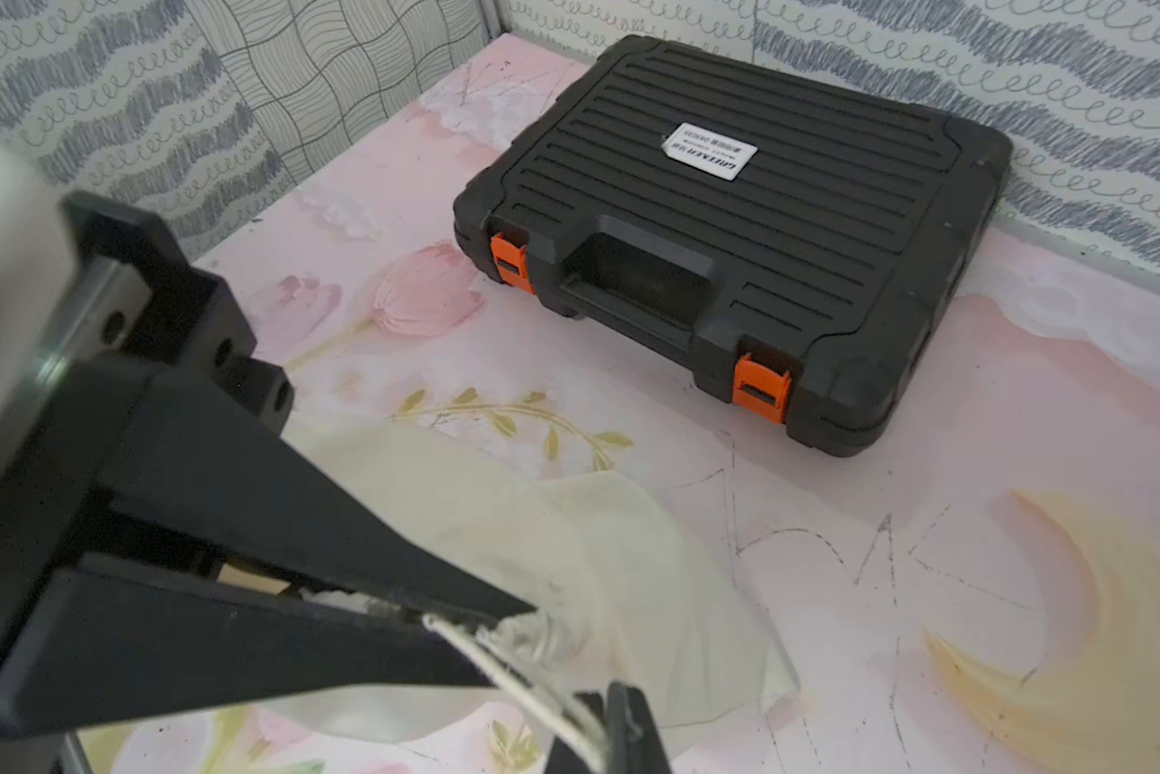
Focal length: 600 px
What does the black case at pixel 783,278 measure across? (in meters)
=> About 0.356 m, judging by the image.
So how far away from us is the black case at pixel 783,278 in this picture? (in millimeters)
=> I'd estimate 409 mm.
